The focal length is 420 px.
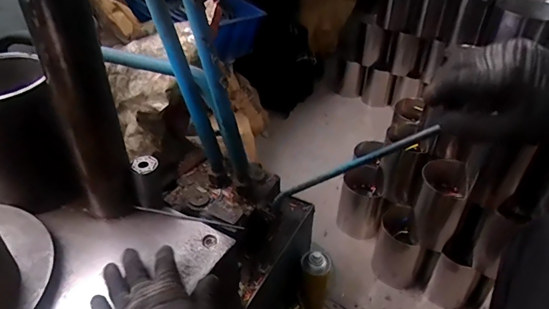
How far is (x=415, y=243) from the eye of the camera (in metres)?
0.969

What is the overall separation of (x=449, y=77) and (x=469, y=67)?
0.068 ft

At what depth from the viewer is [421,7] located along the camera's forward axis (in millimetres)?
1409

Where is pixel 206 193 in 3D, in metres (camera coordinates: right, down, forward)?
(-0.122, 0.070, 0.752)

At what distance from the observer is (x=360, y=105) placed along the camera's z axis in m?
1.671

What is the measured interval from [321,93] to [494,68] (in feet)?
4.477

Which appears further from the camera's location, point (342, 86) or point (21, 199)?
point (342, 86)

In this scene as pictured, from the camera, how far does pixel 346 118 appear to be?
1.601 metres

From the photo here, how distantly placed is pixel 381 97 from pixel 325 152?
429 mm

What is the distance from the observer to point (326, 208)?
3.811ft

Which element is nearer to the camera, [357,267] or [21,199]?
[21,199]

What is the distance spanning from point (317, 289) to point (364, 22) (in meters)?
1.002

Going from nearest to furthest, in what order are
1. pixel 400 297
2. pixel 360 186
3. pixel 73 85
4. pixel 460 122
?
pixel 460 122, pixel 73 85, pixel 400 297, pixel 360 186

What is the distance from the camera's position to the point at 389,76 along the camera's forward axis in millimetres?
1596

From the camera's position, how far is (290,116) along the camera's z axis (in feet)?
5.322

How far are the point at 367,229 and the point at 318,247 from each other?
0.477 ft

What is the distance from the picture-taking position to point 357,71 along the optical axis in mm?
1666

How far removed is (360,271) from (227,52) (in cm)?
76.8

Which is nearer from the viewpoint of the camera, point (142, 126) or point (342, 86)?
point (142, 126)

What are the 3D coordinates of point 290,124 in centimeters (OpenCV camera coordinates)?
(5.9, -11.4, 157.9)

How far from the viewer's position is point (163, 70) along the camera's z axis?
72.1 cm

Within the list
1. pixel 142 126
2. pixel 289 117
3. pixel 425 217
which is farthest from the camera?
pixel 289 117

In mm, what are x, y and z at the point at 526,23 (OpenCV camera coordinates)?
(410, -213, 685)
